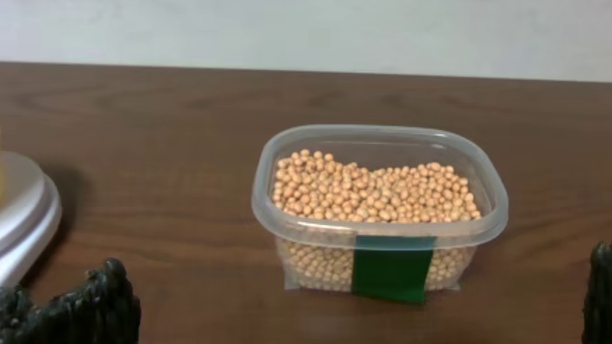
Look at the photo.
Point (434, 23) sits 22.3 inches from the camera.
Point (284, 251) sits 11.2 inches from the camera.
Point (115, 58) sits 24.2 inches from the camera.
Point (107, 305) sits 3.5 inches from the camera.
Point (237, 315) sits 11.8 inches from the camera.
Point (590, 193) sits 15.5 inches from the camera.
